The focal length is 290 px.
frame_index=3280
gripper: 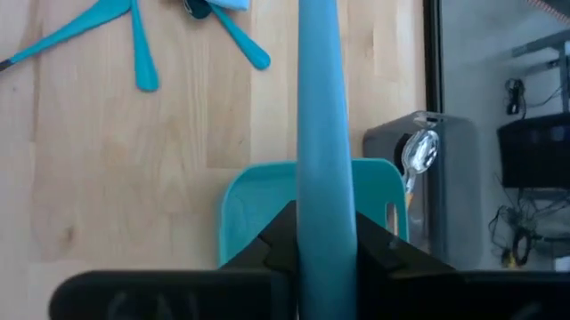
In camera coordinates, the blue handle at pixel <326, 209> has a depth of 7.0 cm.
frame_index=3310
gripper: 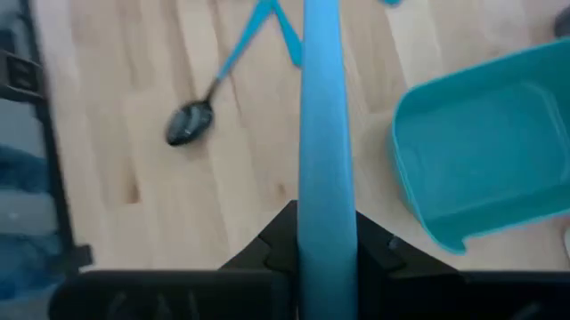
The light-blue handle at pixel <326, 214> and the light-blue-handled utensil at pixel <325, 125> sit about 2.3 cm from each other.
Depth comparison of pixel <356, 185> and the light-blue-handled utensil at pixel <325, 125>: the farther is pixel <356, 185>.
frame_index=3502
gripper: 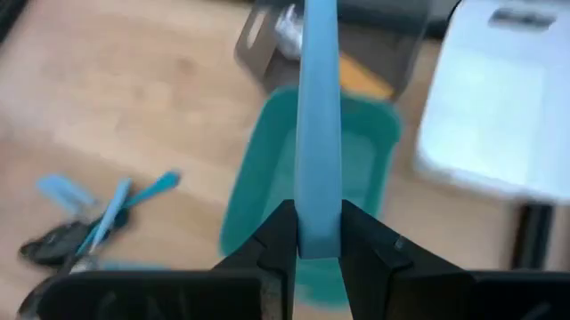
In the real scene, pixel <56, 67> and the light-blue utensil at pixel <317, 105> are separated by 57.1 cm, point to point.
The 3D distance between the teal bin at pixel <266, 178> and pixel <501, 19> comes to 31.4 cm.
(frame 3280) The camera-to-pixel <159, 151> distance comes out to 28.0 cm.
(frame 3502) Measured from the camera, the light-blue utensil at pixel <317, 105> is 9.9 cm away.
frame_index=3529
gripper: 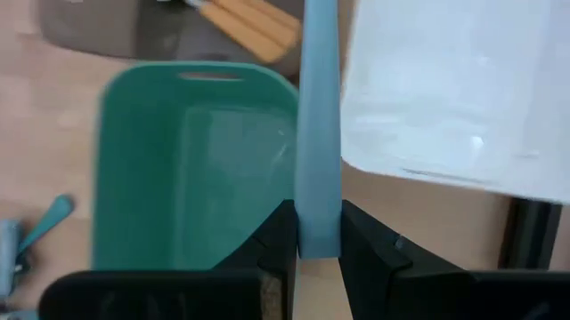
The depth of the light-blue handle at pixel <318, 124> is 9.6 cm.
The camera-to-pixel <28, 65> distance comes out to 31.5 cm.
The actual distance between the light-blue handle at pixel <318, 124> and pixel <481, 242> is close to 19.7 cm.
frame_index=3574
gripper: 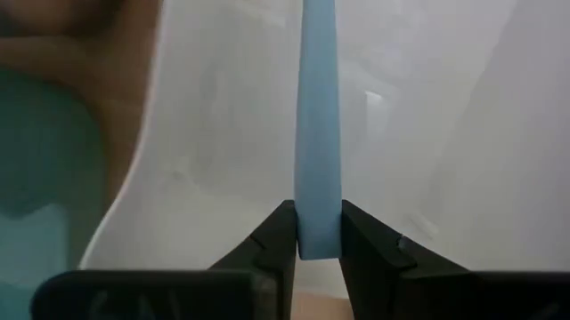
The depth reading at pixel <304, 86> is 9.7 cm.
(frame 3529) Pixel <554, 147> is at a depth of 14.8 cm.
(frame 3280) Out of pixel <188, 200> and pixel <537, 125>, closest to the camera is pixel <188, 200>.
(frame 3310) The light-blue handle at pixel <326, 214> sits 7.1 cm from the camera.
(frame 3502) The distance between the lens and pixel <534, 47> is 30.3 cm.
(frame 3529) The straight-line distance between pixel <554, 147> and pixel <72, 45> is 32.0 cm.
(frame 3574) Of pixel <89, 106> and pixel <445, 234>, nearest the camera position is pixel <89, 106>.
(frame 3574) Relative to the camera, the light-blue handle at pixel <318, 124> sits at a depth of 9.6 cm.
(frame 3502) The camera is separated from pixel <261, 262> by 6.1 cm.
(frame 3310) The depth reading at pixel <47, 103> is 35.7 cm.
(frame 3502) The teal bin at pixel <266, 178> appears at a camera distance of 35.7 cm.
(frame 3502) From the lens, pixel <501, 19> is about 30.8 cm away.
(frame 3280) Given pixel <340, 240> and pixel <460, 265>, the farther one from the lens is pixel <460, 265>.
